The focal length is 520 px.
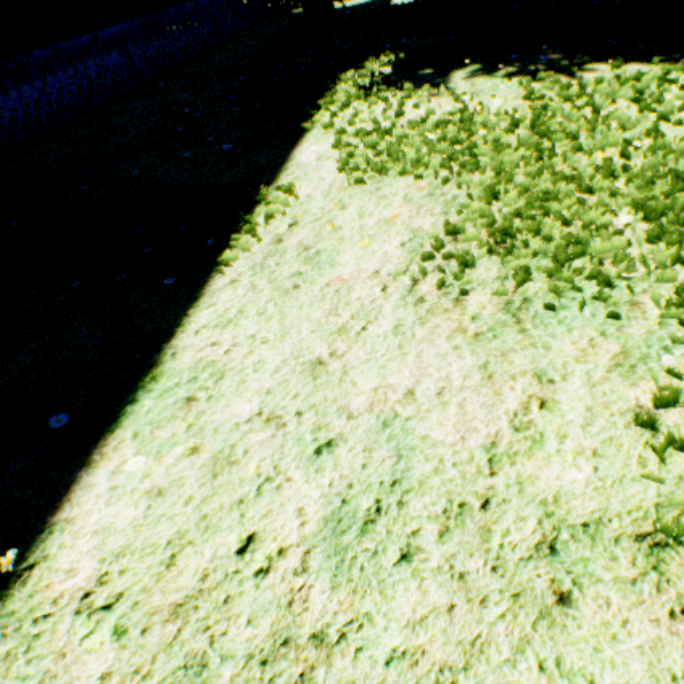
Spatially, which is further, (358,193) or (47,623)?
(358,193)

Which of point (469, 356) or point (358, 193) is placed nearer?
point (469, 356)

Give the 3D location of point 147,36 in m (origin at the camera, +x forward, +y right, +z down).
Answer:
(11.36, -4.26, -6.78)

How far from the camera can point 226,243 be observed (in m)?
3.68

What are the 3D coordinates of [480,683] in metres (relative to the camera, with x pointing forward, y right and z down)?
(1.34, 0.36, 0.87)

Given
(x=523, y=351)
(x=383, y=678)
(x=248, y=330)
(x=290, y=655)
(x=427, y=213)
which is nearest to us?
(x=383, y=678)

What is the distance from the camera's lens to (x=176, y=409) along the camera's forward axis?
2455mm

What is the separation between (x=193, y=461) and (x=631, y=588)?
1.61m

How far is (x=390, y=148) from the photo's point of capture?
4.53 m

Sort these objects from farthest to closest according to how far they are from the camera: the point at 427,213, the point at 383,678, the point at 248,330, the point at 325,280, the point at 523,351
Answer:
the point at 427,213 > the point at 325,280 > the point at 248,330 > the point at 523,351 > the point at 383,678

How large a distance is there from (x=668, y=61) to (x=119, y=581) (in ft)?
20.7

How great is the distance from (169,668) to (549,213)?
2.84m

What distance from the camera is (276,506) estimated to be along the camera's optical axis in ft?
6.27

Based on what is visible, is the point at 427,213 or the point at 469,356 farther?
the point at 427,213

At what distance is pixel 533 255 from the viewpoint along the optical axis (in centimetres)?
274

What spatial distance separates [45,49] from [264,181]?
637 cm

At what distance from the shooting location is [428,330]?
248 cm

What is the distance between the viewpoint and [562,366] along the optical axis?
210cm

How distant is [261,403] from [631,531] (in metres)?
1.51

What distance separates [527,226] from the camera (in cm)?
300

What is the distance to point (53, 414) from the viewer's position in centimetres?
264

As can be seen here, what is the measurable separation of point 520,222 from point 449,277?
0.63 m

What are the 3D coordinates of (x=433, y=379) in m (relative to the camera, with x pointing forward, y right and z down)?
(2.22, 0.40, 0.15)
